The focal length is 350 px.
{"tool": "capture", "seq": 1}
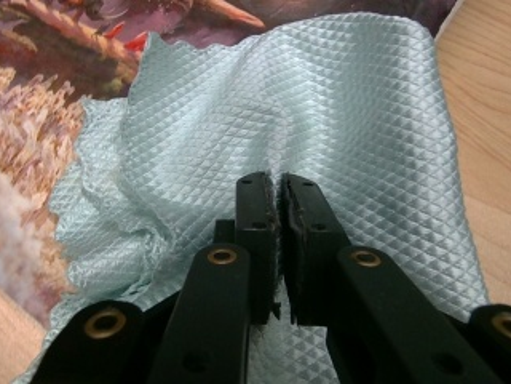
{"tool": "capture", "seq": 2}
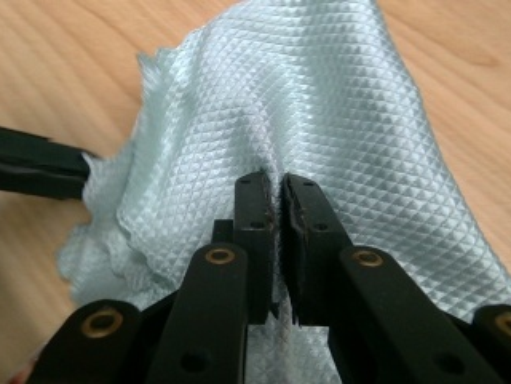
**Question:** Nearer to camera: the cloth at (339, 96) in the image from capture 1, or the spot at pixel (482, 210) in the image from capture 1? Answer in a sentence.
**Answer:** It's the cloth at (339, 96) in the image from capture 1.

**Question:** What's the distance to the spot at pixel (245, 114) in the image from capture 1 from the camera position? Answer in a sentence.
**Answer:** I'd estimate 102 mm.

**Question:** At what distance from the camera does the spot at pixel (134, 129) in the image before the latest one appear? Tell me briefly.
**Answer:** About 98 mm from the camera.

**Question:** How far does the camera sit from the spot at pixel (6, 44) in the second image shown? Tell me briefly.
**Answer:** 136 mm.

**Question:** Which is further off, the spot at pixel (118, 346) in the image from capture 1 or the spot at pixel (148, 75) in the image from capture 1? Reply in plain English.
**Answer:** The spot at pixel (148, 75) in the image from capture 1, by depth.

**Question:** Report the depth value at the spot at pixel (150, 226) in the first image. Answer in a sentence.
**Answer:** That's 98 mm.

